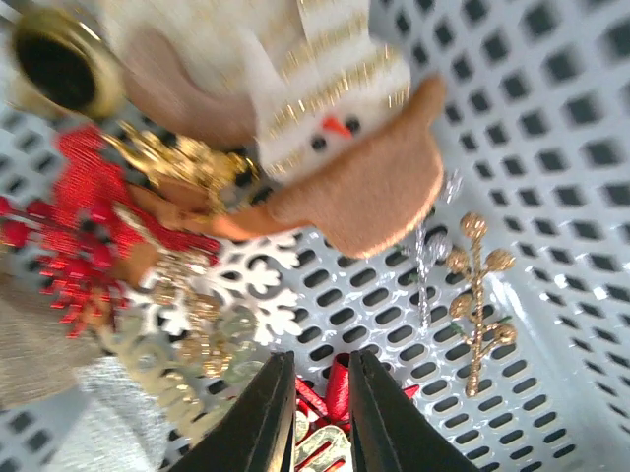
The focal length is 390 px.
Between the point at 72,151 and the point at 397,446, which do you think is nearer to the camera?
the point at 397,446

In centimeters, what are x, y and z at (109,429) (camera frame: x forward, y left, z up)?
(15.8, 8.3, -8.0)

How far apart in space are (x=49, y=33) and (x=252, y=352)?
0.132m

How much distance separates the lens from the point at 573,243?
0.350 feet

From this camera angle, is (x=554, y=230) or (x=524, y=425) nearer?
(x=554, y=230)

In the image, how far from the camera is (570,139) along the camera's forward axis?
0.087 meters

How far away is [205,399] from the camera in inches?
6.38

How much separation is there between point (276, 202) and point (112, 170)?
64 mm

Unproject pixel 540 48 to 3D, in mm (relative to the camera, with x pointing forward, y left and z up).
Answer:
(81, -49, 40)

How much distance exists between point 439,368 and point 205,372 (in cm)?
9.5

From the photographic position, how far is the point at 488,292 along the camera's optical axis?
14.9 cm

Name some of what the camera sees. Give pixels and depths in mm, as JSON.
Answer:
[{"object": "basket floor", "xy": [551, 147], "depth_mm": 94}, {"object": "felt snowman", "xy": [335, 128], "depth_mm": 121}, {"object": "white snowflake", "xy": [258, 285], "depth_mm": 151}, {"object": "gold berry sprig", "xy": [477, 295], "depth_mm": 139}, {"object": "red ornament", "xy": [338, 383], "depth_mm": 150}]

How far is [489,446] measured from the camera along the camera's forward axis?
0.543 ft

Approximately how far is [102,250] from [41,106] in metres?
0.052

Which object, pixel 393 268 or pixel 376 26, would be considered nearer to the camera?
pixel 376 26

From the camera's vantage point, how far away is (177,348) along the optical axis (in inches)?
6.18

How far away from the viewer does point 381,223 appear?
121 millimetres

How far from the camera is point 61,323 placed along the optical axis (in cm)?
15.4
